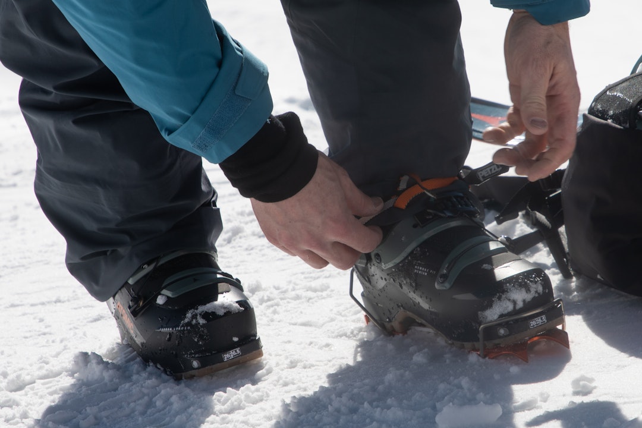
Operator: Depth estimate for the ski touring boot at pixel (454, 275), please. [centimetres]
Robot: 101.3
